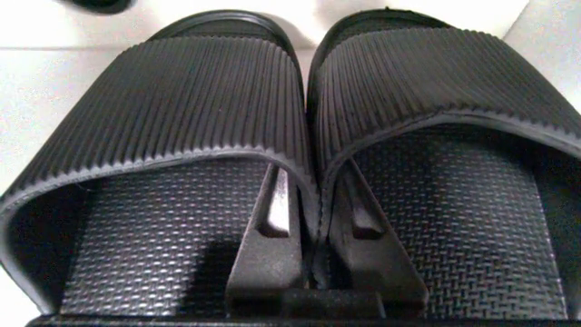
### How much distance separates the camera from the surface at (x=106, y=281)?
12.2 cm

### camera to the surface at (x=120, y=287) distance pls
12.2 cm

